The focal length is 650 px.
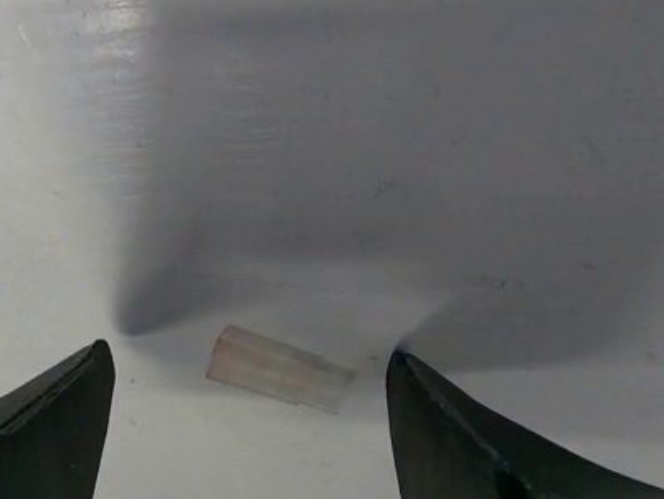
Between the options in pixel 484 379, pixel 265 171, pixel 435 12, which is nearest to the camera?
pixel 435 12

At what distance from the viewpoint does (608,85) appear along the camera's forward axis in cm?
10.2

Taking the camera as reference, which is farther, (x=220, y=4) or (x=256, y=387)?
(x=256, y=387)

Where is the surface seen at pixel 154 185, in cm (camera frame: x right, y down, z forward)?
(-3.4, -1.2, 12.2)

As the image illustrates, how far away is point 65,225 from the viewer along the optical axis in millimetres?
132

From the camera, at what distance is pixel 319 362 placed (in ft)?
0.50

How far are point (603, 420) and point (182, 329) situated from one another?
0.337 feet

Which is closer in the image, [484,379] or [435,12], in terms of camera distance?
[435,12]

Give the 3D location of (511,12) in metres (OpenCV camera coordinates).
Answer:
(0.025, -0.034, 0.096)

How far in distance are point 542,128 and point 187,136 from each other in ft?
0.20

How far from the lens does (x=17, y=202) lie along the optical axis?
128 mm

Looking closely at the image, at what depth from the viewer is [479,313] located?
13.7 centimetres

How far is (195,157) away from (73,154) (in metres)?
0.02

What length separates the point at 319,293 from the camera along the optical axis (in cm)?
13.8

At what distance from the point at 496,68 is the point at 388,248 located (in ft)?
0.13

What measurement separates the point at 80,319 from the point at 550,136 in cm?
11.1

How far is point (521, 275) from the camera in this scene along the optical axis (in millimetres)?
129

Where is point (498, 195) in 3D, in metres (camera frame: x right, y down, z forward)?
(0.029, -0.009, 0.117)

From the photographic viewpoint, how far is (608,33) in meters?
0.10

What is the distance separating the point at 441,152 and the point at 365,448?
96mm

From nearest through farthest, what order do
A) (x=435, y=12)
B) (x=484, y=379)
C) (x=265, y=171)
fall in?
(x=435, y=12)
(x=265, y=171)
(x=484, y=379)

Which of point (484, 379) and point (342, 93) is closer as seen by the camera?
point (342, 93)

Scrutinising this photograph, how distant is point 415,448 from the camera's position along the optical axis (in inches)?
4.77
